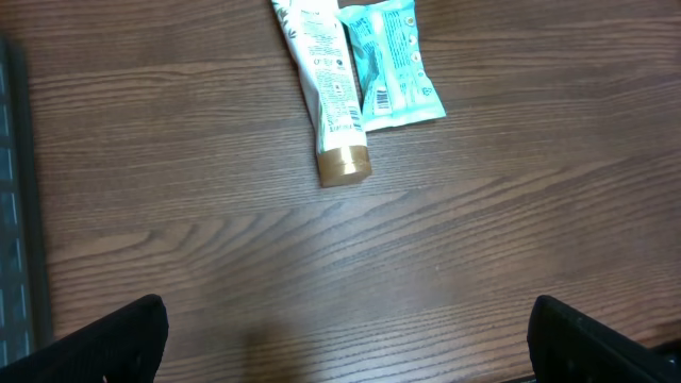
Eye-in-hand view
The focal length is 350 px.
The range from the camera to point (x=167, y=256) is 32.6 cm.
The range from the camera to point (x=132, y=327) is 8.1 cm.
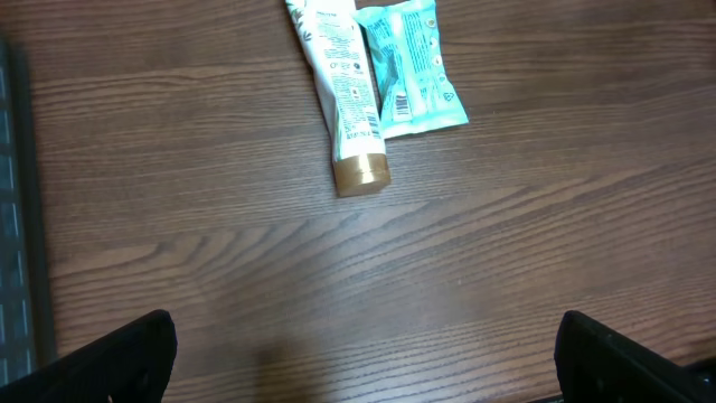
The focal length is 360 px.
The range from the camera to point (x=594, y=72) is 39.0 cm.
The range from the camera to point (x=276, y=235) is 33.9 cm.
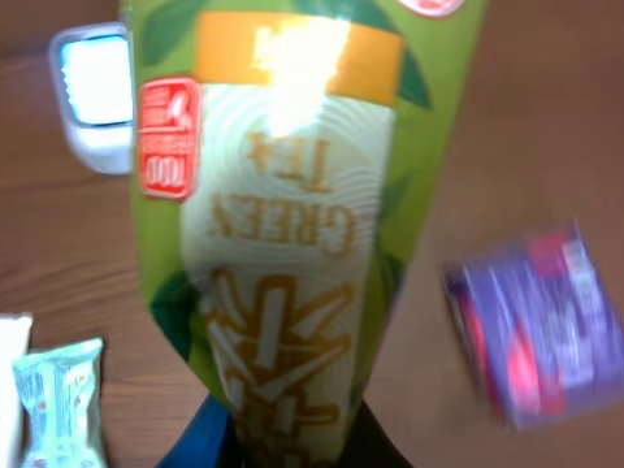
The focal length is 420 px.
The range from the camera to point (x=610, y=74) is 48.8 cm.
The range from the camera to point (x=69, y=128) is 38.8 cm.
